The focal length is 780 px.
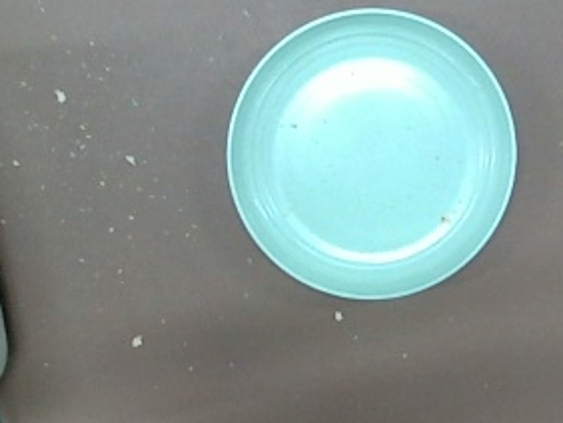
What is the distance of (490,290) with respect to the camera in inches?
21.87

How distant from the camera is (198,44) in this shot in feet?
1.813

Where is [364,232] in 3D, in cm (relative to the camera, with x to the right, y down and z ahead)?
(6.0, 1.5, 55.3)

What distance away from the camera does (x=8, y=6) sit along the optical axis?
560 mm

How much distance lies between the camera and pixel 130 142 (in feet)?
1.849

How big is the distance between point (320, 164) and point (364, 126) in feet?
0.133

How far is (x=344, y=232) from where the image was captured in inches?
21.79

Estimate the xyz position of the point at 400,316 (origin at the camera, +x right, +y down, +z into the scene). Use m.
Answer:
(0.088, 0.077, 0.563)

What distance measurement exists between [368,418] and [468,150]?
0.212 m

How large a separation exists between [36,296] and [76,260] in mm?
41

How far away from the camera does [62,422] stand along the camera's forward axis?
59.1 cm

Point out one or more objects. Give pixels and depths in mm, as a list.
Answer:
- mint-green plate [372, 154]: 546 mm

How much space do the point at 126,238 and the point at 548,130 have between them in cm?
31.2

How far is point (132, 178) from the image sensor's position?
1.858 ft

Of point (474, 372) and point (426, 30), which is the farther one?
point (474, 372)

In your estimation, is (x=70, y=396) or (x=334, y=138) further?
(x=70, y=396)

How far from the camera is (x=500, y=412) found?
1.852ft
